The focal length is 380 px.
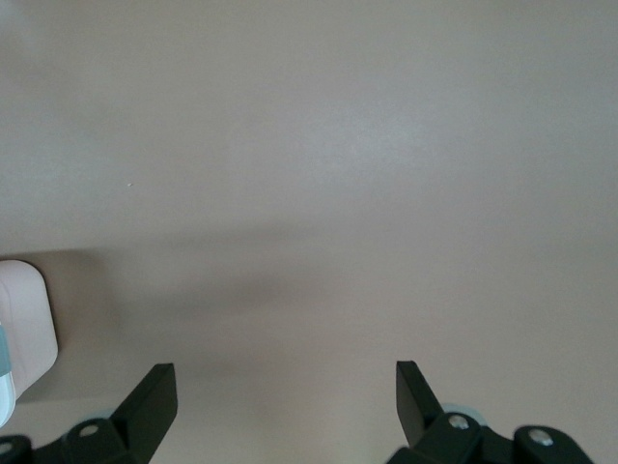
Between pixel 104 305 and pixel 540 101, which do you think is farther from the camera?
pixel 104 305

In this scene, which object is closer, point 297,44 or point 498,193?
point 297,44

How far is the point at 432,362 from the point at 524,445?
58.5cm

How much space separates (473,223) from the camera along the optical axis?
603 mm

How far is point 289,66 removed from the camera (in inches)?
22.21

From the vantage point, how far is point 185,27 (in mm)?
555

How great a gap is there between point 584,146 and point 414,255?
1.040ft

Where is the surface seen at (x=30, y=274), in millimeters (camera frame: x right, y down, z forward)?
(-441, 63, 580)

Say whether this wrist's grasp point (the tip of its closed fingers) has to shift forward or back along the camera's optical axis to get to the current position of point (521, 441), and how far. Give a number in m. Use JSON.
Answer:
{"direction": "back", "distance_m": 0.062}

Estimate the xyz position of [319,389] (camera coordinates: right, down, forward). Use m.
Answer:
(0.014, 0.268, 0.643)

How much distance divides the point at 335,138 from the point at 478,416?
53.9 centimetres

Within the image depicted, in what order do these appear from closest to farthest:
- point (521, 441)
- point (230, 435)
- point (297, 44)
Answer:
point (521, 441) → point (297, 44) → point (230, 435)

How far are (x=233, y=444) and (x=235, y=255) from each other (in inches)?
13.45

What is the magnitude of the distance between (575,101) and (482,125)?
0.485ft

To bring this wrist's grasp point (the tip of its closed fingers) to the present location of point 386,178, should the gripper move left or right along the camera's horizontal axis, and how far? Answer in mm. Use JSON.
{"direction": "right", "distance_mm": 130}

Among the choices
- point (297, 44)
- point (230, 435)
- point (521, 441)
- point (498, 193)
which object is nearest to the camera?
point (521, 441)

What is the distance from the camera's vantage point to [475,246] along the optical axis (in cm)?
60.8

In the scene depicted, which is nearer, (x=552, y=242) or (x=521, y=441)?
(x=521, y=441)

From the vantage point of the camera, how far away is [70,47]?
558mm

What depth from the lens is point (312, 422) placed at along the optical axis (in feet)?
2.141

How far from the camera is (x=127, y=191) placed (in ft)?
1.936

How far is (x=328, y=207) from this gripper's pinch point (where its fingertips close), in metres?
0.446

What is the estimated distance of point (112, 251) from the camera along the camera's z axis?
0.604 m

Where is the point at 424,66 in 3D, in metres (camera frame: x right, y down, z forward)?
(0.172, -0.255, 0.566)

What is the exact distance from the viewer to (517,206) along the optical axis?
1.964 ft

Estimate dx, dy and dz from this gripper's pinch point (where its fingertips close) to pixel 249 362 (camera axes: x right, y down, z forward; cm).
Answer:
(-9.4, 16.0, 47.0)

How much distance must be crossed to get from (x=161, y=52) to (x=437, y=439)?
623 millimetres
